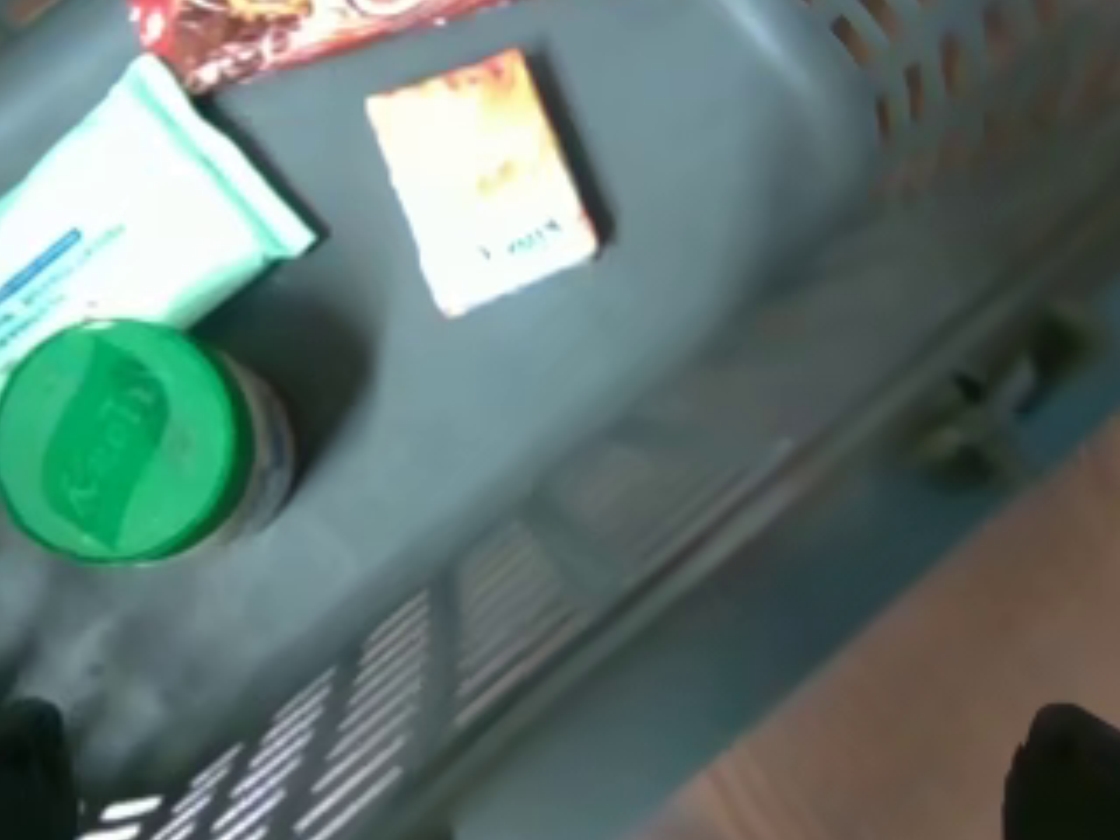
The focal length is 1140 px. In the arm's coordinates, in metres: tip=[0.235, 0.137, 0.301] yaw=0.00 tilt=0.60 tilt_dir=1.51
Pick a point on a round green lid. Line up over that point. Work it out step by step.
Round green lid: at (124, 421)
Going straight down, the gripper lands at: (508, 683)
Gap right in the picture ≈ -0.099 m
Gap up in the picture ≈ 0.046 m
Picture right, in the arm's axes = (cos(yaw), sin(yaw)) = (cos(0.00), sin(0.00)) = (1.000, 0.000)
Picture up, in the arm's axes = (-sin(yaw), cos(yaw)) = (0.000, 1.000)
Move = gap right × picture right + gap up × picture up = -0.099 × (1.000, 0.000) + 0.046 × (0.000, 1.000) = (-0.099, 0.046) m
Goal = tip + move = (0.235, 0.137) + (-0.099, 0.046) = (0.136, 0.183) m
Distance to move = √((-0.099)² + 0.046²) = 0.109 m
Lined up before moving (within 0.02 m)? 0.109 ≥ 0.02, so no
